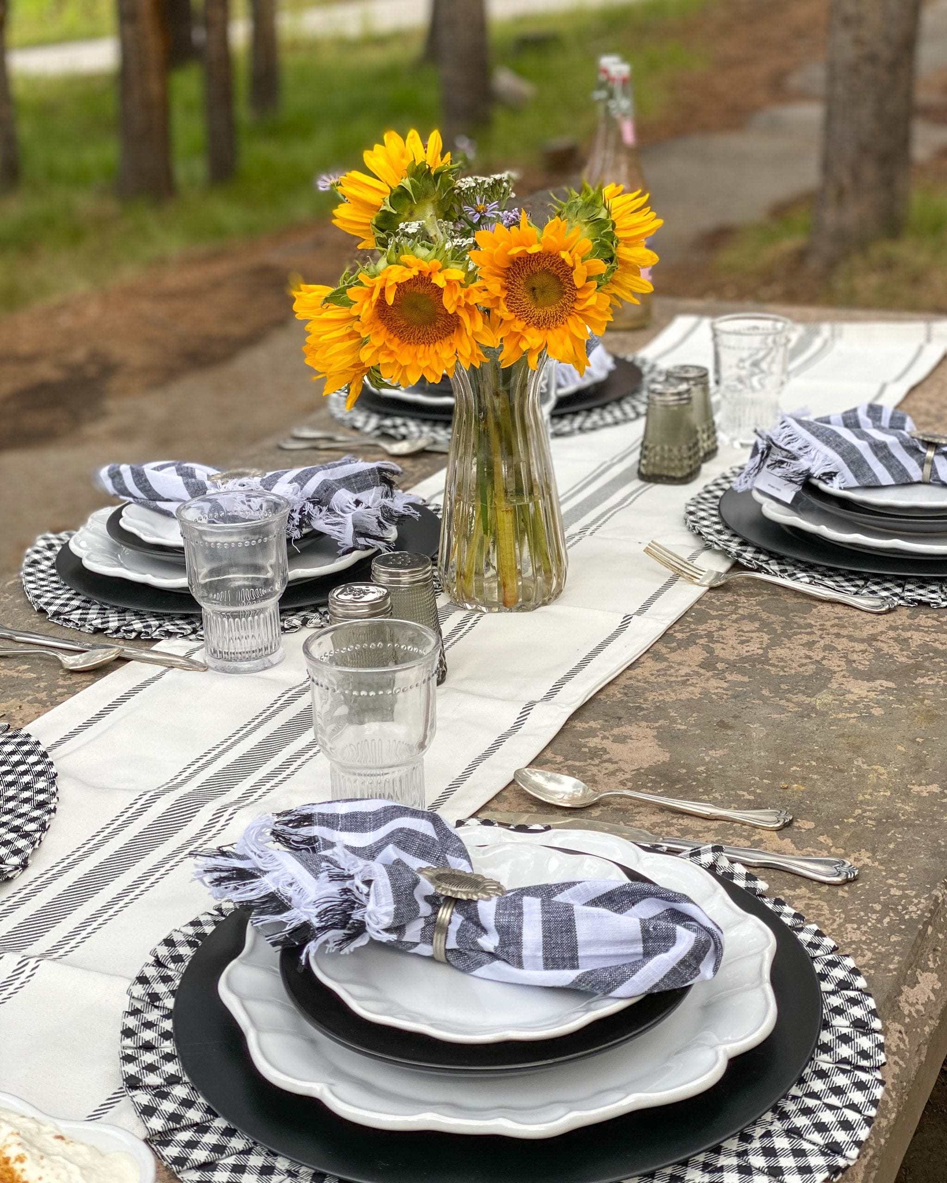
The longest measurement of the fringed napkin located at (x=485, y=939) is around 0.3 m.
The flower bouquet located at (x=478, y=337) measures 0.3 m across.
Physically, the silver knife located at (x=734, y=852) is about 0.2 m in length.
